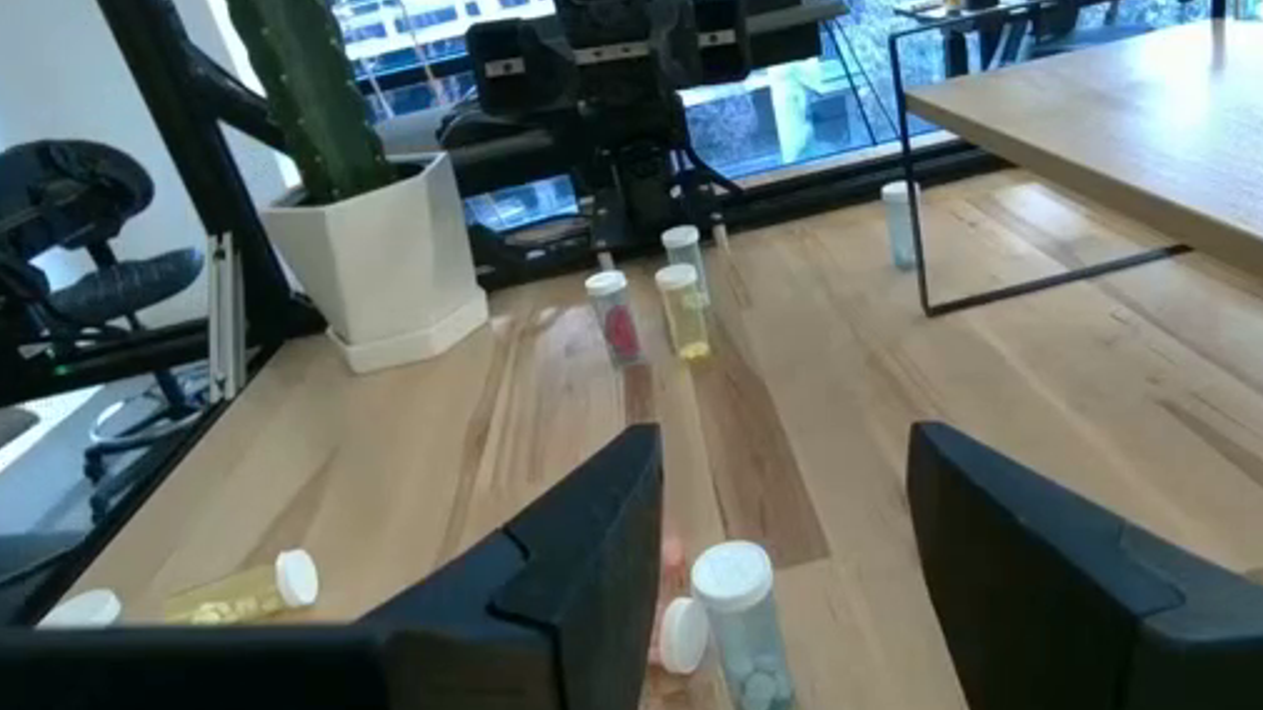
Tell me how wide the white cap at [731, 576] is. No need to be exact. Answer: 26 mm
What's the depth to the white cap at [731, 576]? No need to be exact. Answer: 261 mm
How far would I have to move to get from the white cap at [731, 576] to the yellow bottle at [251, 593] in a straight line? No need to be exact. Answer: 276 mm
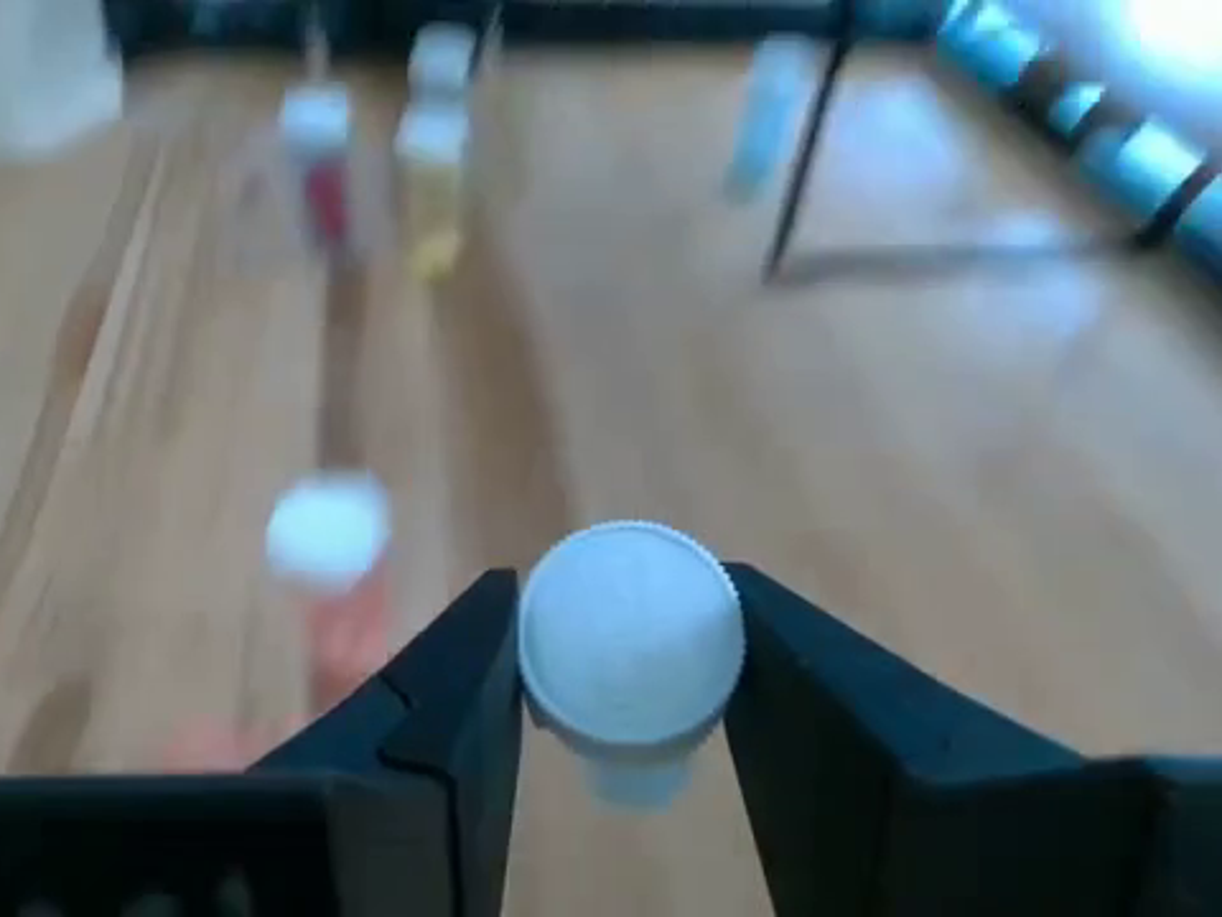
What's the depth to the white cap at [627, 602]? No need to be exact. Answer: 92 mm
